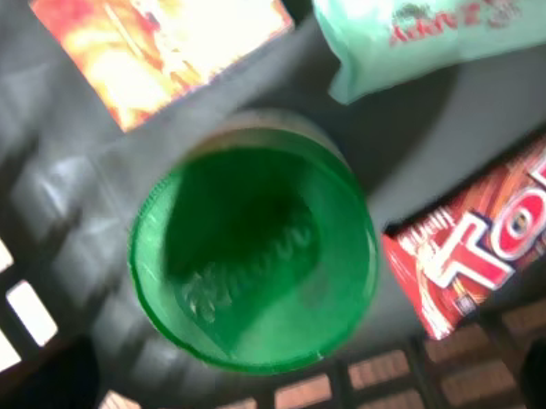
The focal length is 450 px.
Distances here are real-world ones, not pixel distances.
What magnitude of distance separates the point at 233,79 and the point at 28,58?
0.269ft

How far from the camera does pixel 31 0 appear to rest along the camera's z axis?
0.585 feet

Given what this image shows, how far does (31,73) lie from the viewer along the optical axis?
0.187 m

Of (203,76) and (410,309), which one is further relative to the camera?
(410,309)

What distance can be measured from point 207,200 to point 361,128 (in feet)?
0.319

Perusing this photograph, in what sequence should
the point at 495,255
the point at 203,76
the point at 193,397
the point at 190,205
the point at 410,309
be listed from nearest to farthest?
the point at 190,205, the point at 203,76, the point at 495,255, the point at 410,309, the point at 193,397

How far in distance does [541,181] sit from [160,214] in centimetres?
14.9

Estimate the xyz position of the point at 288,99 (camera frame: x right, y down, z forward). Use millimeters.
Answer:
(7, -44, 186)

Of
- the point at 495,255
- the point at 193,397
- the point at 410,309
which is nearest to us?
the point at 495,255

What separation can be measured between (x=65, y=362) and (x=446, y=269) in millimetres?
147

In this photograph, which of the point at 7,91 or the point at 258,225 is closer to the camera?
the point at 258,225

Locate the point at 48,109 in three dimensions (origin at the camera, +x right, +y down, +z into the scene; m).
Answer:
(-0.092, -0.039, 0.191)

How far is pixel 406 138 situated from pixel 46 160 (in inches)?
6.05

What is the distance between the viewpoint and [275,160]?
0.110 m

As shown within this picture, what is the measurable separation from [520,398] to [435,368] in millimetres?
35

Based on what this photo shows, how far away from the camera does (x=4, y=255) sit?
18.9cm

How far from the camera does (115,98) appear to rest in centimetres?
16.3

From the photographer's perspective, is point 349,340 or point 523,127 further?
point 349,340

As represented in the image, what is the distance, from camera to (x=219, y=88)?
0.186m

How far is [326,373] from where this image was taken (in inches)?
8.16

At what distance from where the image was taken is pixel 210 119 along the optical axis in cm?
19.0

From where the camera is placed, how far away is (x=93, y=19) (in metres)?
0.156

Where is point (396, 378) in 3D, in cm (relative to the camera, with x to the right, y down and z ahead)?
(5.3, 7.5, 19.0)
